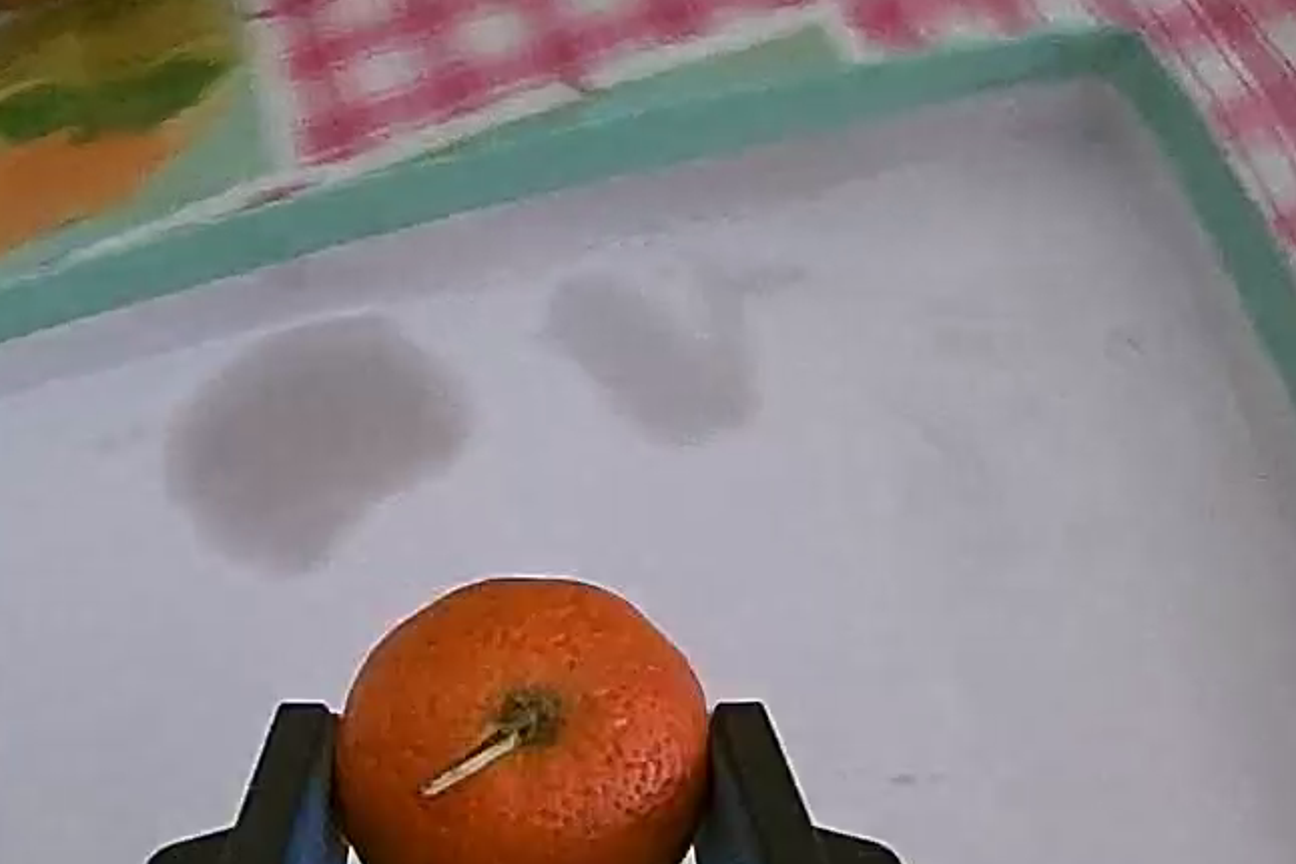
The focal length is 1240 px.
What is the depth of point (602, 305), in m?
0.234
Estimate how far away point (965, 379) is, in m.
0.213
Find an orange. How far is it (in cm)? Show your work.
Position in the image: (540, 678)
Opposite edges: (336, 762), (707, 762)
Size in pixels = 707 - 336 = 371 px
Actual size: about 3.3 cm
Depth = focal length * actual size / size in pixels = 1240 * 3.3 / 371 = 11.0 cm
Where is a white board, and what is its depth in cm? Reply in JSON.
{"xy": [919, 415], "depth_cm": 21.2}
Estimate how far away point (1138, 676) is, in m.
0.183
